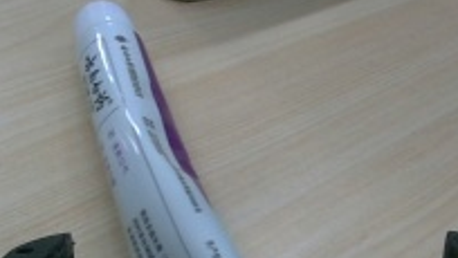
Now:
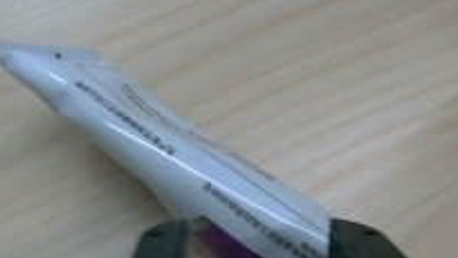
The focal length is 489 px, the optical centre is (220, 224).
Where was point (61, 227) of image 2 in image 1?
out of view
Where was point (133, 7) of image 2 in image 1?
out of view
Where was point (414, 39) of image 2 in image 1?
out of view
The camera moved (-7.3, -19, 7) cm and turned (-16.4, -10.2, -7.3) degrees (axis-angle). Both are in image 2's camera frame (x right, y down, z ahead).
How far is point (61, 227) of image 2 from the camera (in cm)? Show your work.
Same point in image 1: out of view, so can't triangulate
Depth ≈ 14.9 cm
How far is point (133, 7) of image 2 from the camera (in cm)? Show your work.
Same point in image 1: out of view, so can't triangulate
Depth ≈ 17.8 cm
